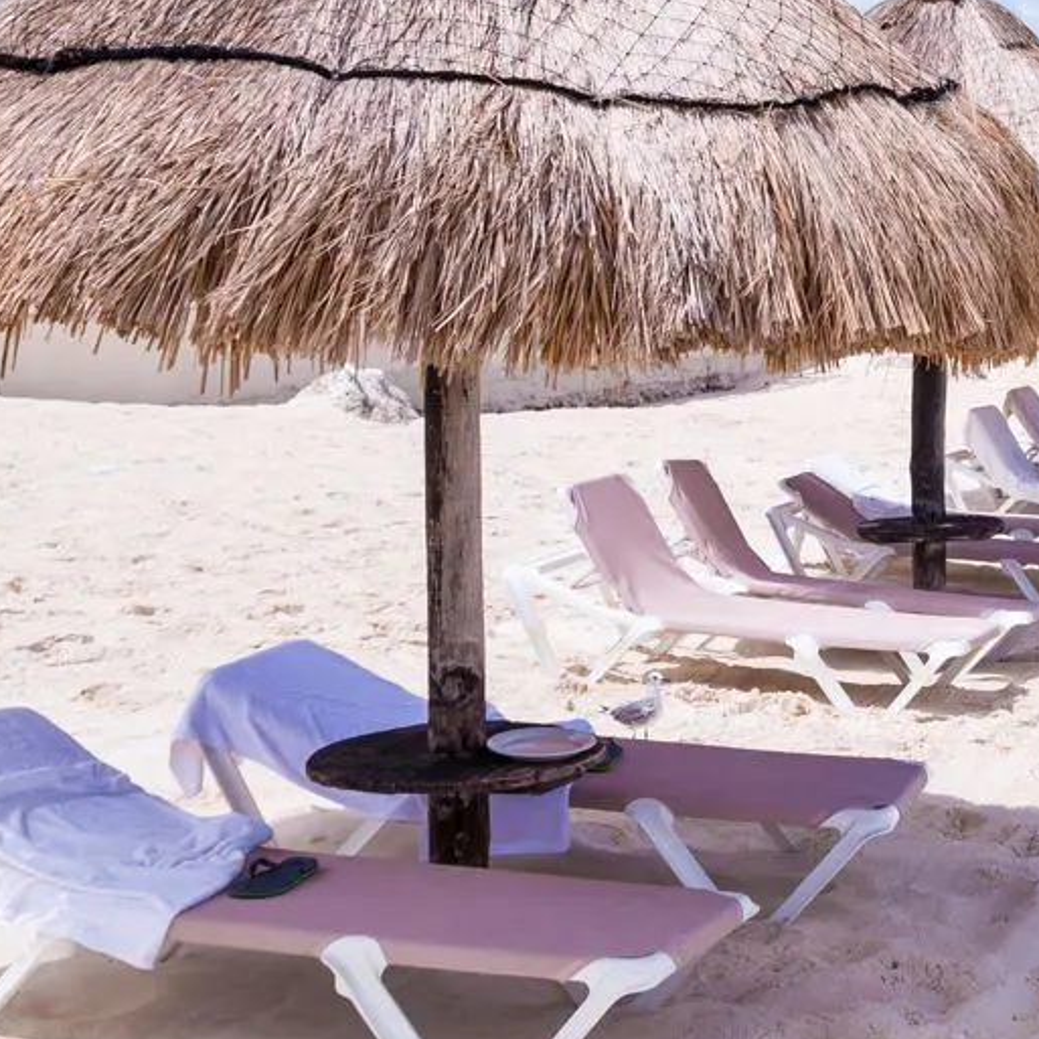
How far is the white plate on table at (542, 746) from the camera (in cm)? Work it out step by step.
Endpoints: (485, 743), (599, 743)
Physical size ≈ 26.9 cm
Size in pixels = 599 − 485 = 114 px
Focal length ≈ 1710 px
Distance = focal length × physical size ÷ size in pixels = 1710 × 26.9 ÷ 114 = 403.5 cm
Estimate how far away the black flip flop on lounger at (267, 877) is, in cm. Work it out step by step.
Endpoints: (232, 879), (317, 874)
Physical size ≈ 17.1 cm
Size in pixels = √((317 − 232)² + (879 − 874)²) = 85 px
Distance = focal length × physical size ÷ size in pixels = 1710 × 17.1 ÷ 85 = 344.0 cm
